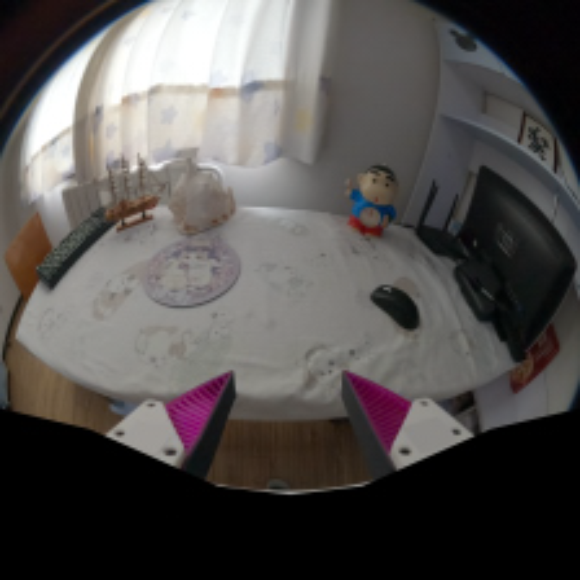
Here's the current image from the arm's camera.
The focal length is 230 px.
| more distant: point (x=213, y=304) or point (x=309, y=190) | point (x=309, y=190) |
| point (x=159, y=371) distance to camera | 294 millimetres |
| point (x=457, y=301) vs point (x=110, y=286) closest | point (x=110, y=286) |
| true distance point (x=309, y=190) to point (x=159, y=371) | 843 millimetres |
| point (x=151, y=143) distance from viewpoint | 591 millimetres |
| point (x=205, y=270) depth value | 461 millimetres |
